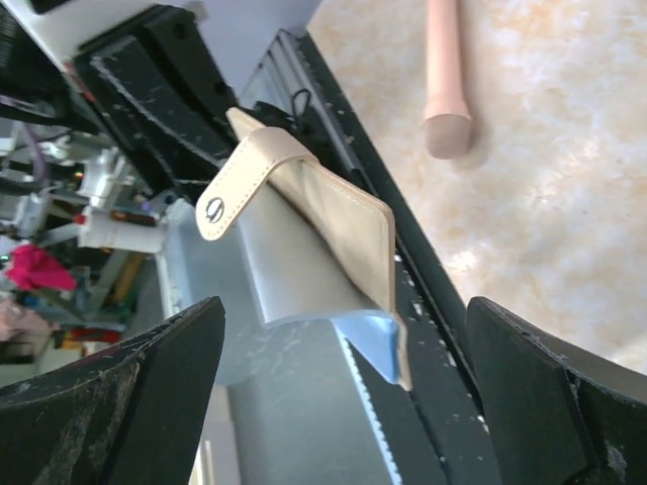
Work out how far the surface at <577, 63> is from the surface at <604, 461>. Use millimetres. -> About 386 mm.
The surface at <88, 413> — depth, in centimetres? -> About 7.5 cm.
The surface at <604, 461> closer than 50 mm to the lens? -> No.
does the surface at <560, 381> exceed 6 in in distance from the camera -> No.
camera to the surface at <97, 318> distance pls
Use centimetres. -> About 375.1 cm.
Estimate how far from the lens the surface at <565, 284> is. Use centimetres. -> About 33.6 cm.
